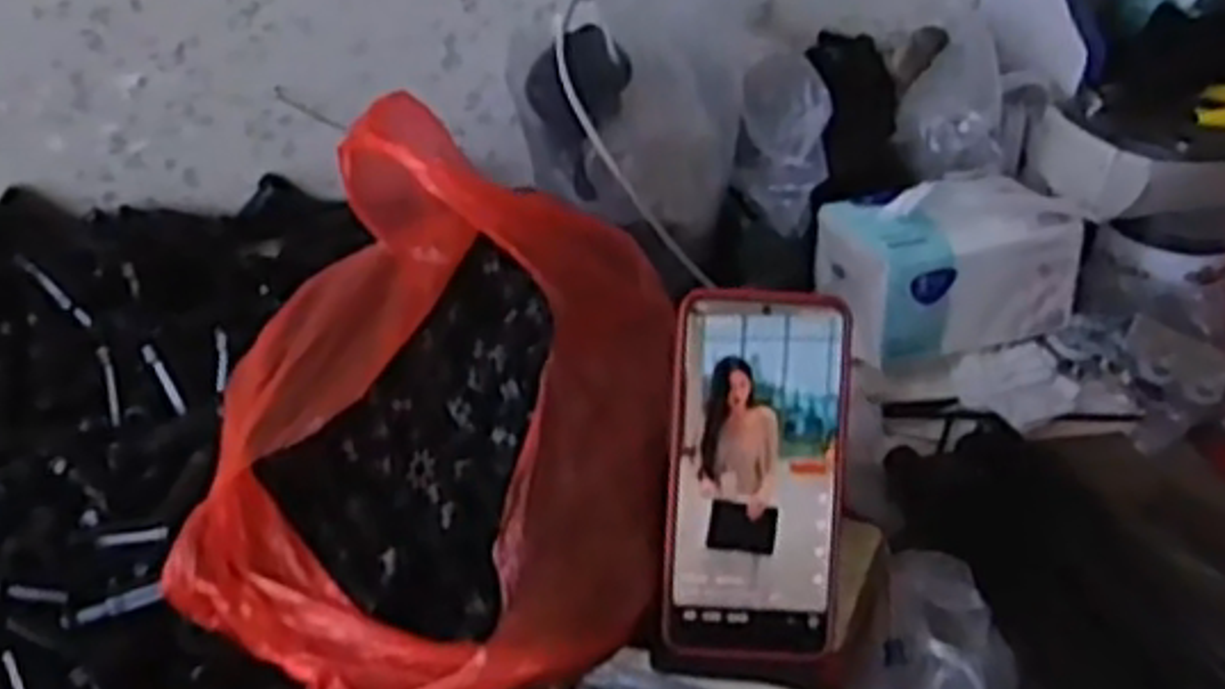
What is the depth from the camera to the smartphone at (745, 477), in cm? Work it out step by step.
Edge pixels: (766, 294), (745, 661)
True size parallel to the image plane ≈ 16.6 cm
Apparent size = sqrt((766 - 745)^2 + (661 - 294)^2) = 368 px
Focal length ≈ 1280 px
Distance from the camera = focal length * true size / apparent size = 1280 * 16.6 / 368 = 57.7 cm
